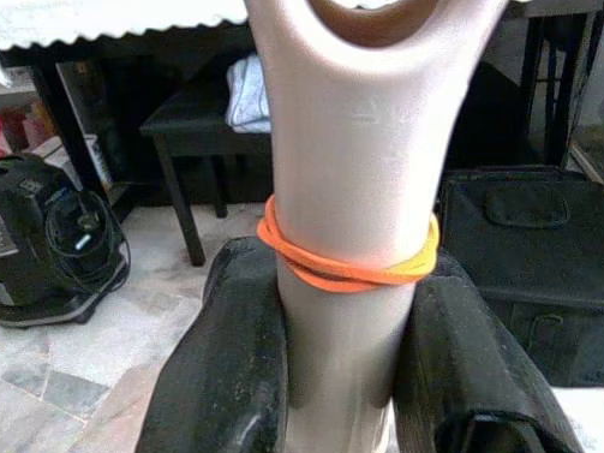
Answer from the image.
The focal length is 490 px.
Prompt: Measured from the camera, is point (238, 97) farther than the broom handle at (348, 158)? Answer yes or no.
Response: yes

